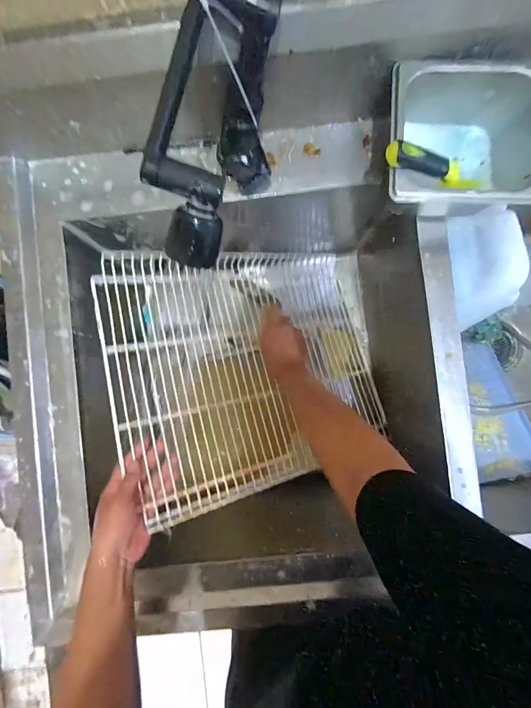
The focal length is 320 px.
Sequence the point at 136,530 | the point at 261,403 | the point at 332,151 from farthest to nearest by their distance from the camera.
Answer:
the point at 261,403 > the point at 332,151 > the point at 136,530

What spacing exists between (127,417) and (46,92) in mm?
399

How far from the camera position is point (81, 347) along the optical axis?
471 millimetres

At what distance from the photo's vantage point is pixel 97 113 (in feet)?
1.297

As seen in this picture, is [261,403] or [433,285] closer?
[433,285]

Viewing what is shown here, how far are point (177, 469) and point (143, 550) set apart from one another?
0.105 metres

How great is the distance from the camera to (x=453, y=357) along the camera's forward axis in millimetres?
440

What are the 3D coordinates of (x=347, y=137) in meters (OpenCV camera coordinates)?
(0.114, -0.301, 0.449)

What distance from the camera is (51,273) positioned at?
17.83 inches

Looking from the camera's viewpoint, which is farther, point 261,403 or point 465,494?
point 261,403

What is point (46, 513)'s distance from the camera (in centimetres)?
43.9

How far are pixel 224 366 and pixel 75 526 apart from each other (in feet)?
1.009

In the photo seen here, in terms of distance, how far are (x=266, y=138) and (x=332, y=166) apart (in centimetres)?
9.9

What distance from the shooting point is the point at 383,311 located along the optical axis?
2.304ft

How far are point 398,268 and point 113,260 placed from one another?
0.534 meters

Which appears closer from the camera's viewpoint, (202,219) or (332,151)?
(202,219)

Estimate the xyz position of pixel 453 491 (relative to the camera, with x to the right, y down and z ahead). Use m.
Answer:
(0.251, 0.184, 0.431)

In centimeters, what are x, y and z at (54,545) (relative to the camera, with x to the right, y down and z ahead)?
(-28.8, 26.2, 44.2)

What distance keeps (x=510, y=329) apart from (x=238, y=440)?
2.108 feet

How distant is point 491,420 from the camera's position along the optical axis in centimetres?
63.5

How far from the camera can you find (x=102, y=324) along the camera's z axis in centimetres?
48.5

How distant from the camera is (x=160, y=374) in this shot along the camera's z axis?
0.505 m

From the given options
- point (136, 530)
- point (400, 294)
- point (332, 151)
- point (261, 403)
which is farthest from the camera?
point (400, 294)
